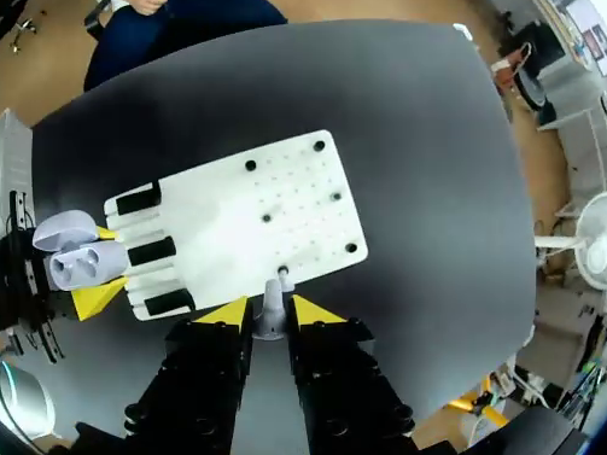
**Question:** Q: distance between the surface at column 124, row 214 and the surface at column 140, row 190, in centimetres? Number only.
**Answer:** 3.9

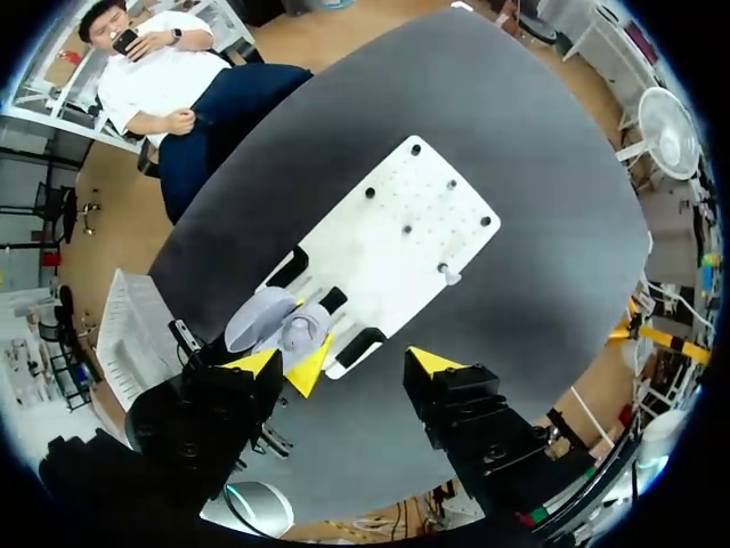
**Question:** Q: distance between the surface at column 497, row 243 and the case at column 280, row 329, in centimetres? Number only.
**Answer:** 27.3

